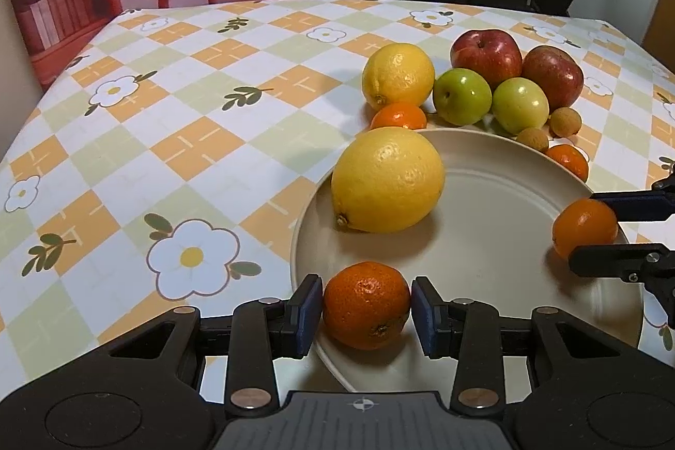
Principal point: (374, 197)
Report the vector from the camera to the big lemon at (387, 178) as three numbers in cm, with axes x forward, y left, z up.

(18.7, -1.1, 0.7)

